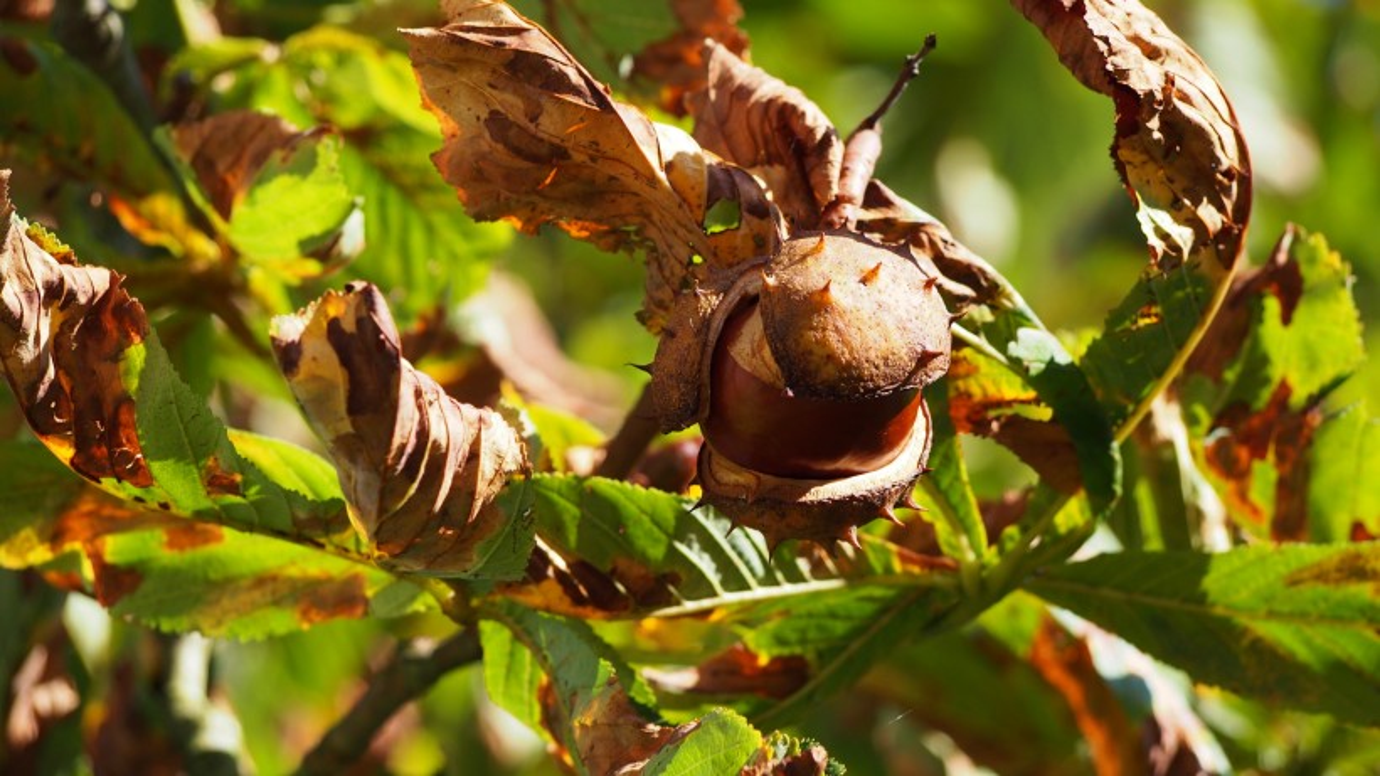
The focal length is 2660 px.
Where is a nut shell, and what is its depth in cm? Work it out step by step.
Pixel: (852, 318)
Opposite edges: (763, 281), (948, 356)
Size in the image = √((948 - 763)² + (356 - 281)²) = 200 px
Physical size ≈ 3.2 cm
Distance from the camera = focal length · physical size / size in the image = 2660 · 3.2 / 200 = 42.6 cm
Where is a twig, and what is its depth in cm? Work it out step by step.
Pixel: (867, 148)
Opposite edges: (828, 228), (926, 36)
Size in the image = √((926 - 828)² + (228 - 36)²) = 216 px
Physical size ≈ 3.8 cm
Distance from the camera = focal length · physical size / size in the image = 2660 · 3.8 / 216 = 46.8 cm
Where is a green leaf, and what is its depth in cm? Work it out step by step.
Pixel: (680, 556)
Opposite edges: (539, 532), (953, 583)
Size in the image = √((953 - 539)² + (583 - 532)²) = 417 px
Physical size ≈ 7.9 cm
Distance from the camera = focal length · physical size / size in the image = 2660 · 7.9 / 417 = 50.4 cm
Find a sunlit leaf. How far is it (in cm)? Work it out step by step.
Pixel: (404, 441)
Opposite edges: (303, 310), (509, 576)
Size in the image = √((509 - 303)² + (576 - 310)²) = 336 px
Physical size ≈ 5.4 cm
Distance from the camera = focal length · physical size / size in the image = 2660 · 5.4 / 336 = 42.8 cm
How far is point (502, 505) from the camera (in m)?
0.449
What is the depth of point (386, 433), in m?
0.422
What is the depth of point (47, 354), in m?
0.444
